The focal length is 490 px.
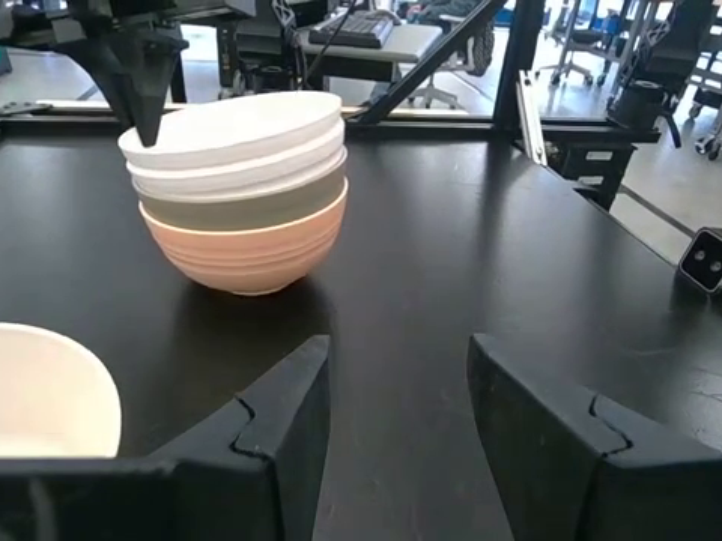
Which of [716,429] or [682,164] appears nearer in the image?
[716,429]

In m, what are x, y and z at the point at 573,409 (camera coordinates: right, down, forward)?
(0.031, 0.020, 0.070)

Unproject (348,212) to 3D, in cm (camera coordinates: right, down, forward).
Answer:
(-1.4, -6.2, 52.2)

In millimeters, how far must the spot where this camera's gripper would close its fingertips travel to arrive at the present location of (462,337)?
259

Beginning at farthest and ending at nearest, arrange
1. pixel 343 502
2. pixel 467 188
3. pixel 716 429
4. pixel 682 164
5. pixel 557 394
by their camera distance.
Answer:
pixel 682 164, pixel 467 188, pixel 716 429, pixel 343 502, pixel 557 394

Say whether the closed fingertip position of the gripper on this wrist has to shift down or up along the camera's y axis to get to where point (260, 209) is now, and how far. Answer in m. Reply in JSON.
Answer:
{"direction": "up", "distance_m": 0.057}

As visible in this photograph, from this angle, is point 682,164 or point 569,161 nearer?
point 569,161

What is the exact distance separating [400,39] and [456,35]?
0.608 m

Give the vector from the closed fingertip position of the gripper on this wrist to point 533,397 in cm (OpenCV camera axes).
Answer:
(1.7, -0.1, -3.5)

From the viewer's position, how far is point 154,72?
1.117 ft

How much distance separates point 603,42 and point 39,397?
5.308 m

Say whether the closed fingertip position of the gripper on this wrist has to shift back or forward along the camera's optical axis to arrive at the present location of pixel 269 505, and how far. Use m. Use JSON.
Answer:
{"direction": "back", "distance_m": 0.051}

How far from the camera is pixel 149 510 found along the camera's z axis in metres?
0.036

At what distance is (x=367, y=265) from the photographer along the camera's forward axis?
1.425 ft

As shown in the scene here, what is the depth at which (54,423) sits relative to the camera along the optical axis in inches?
9.46

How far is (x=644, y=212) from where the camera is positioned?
282.1 cm

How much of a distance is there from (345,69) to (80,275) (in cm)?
88.9

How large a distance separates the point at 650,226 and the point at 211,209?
2.901 meters

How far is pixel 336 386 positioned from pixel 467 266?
19.0cm

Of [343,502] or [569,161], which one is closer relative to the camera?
[343,502]

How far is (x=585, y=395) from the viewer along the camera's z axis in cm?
7.5

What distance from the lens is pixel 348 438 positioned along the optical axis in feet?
0.905

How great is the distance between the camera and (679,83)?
79.0cm

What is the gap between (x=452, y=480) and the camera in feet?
0.846

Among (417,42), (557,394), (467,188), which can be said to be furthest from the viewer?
(417,42)

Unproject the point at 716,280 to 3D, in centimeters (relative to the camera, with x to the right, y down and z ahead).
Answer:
(30.0, 0.8, 40.9)

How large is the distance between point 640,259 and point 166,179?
1.416 feet
